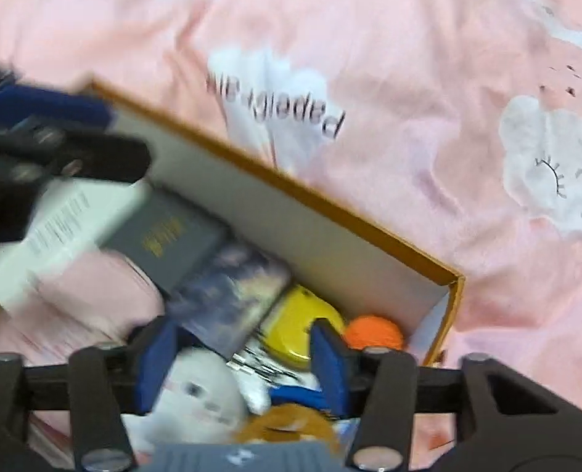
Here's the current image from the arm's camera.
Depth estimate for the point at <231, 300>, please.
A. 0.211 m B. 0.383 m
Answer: B
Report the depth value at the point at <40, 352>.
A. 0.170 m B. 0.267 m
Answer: B
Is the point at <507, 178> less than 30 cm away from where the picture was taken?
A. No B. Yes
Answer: A
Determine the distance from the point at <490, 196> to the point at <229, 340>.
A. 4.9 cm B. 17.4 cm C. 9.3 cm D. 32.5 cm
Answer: D
